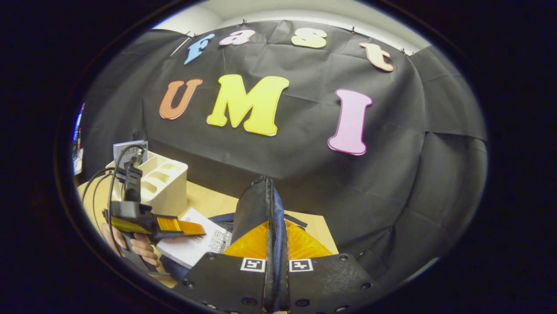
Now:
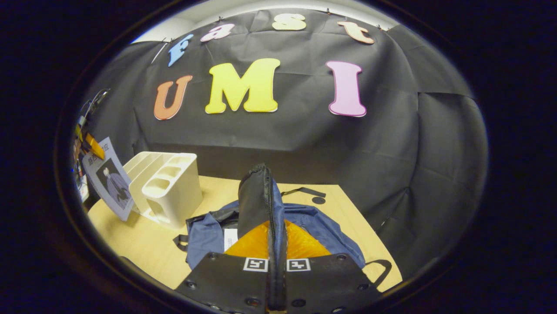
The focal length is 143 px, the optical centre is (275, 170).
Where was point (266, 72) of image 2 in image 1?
[273, 92]
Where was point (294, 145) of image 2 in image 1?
[285, 172]
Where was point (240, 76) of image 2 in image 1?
[246, 92]
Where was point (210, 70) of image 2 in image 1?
[220, 79]
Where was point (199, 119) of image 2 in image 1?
[199, 128]
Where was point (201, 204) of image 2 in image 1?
[185, 212]
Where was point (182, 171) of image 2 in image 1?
[172, 179]
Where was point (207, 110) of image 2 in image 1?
[208, 121]
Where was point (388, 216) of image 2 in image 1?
[367, 249]
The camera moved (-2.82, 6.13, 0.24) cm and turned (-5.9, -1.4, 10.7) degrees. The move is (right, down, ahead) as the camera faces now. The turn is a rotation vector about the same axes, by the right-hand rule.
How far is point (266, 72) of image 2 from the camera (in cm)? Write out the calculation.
Same point in image 1: (273, 92)
Lens distortion: too large to triangulate
Depth ≈ 49.0 cm
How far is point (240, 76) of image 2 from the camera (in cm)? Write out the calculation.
Same point in image 1: (246, 92)
Lens distortion: too large to triangulate
Depth ≈ 51.4 cm
